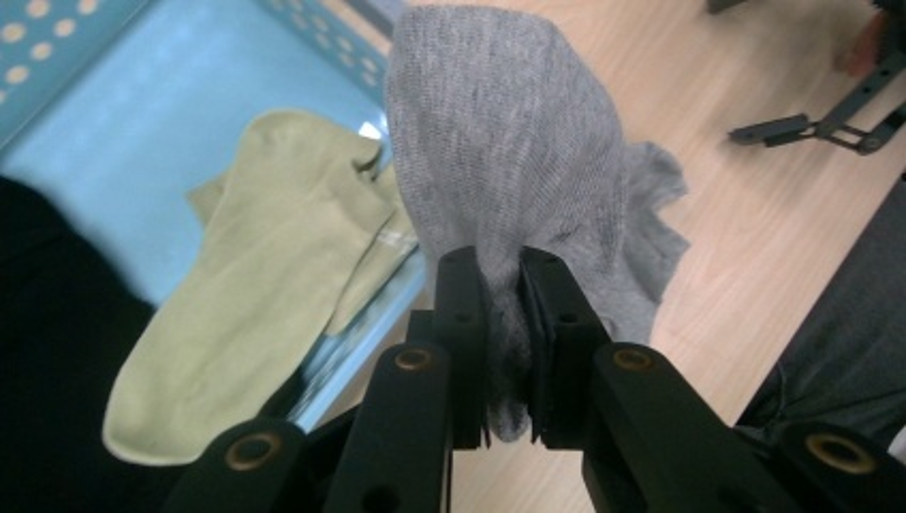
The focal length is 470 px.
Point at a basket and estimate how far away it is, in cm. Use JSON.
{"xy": [118, 118], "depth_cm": 23.8}
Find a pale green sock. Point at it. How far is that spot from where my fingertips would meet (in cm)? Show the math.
Where the fingertips would meet: pixel (492, 287), depth ≈ 11.4 cm
Pale green sock: pixel (266, 266), depth ≈ 23.8 cm
Ahead = object depth − fingertip depth = 23.8 − 11.4 = 12.4 cm
Right of the fingertips ≈ -10.6 cm
Down from the fingertips ≈ -0.3 cm
Straight-line distance = √(ahead² + right² + down²) = √(12.4² + (-10.6)² + (-0.3)²) = 16.3 cm
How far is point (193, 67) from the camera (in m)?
0.24
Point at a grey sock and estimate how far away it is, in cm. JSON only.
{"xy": [509, 161], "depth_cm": 11.6}
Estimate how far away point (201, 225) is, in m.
0.24
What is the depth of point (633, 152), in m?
0.26
